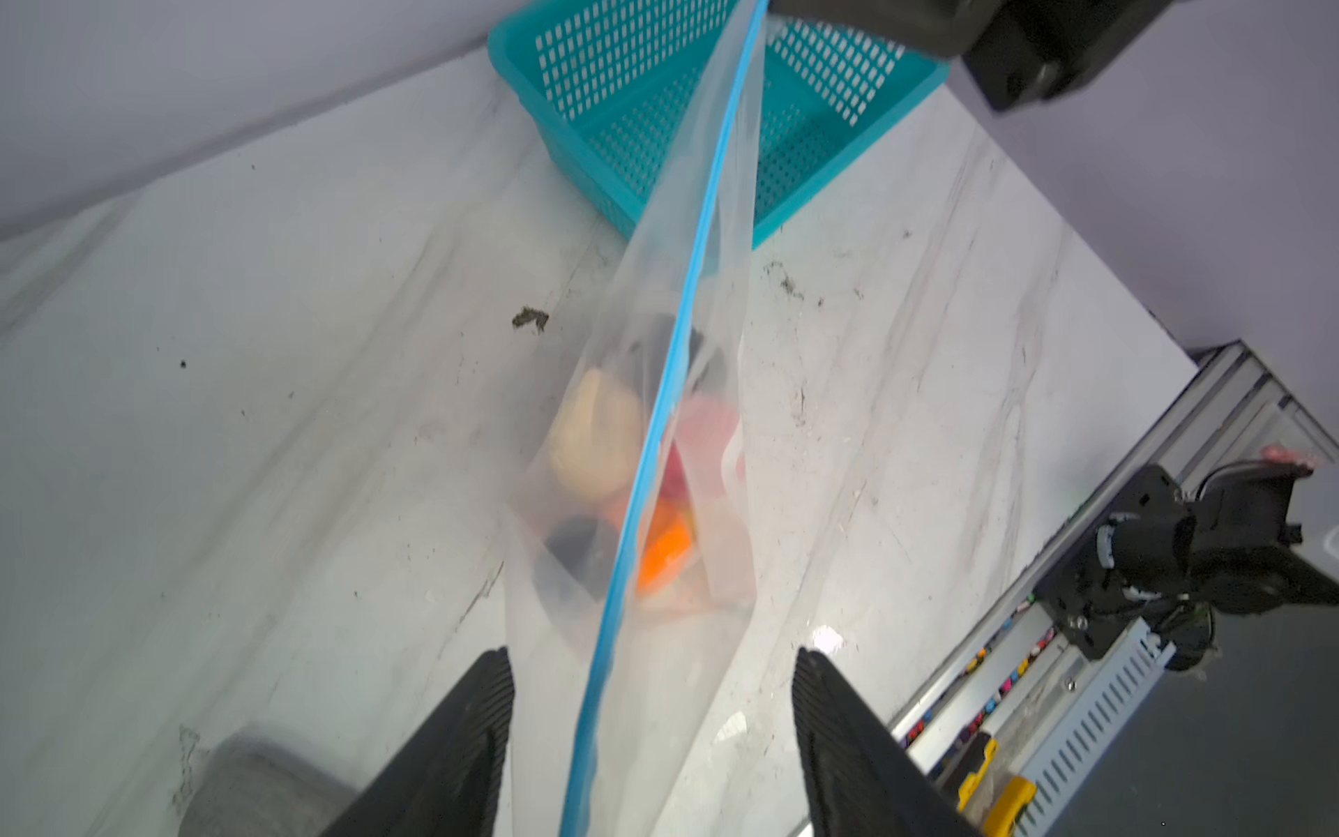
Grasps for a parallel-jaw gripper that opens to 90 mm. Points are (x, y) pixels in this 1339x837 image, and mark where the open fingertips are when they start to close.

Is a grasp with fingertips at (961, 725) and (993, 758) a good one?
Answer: Yes

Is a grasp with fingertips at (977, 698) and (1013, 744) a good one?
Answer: No

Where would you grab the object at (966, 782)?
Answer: [[949, 744], [988, 787]]

